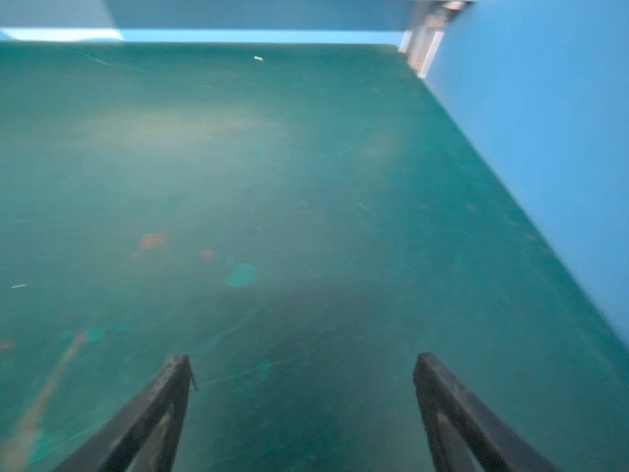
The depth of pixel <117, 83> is 257 mm.
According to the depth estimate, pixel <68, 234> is 169 mm from the camera.
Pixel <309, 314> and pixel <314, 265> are 31 mm apart.
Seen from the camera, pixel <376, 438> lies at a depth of 140 mm.
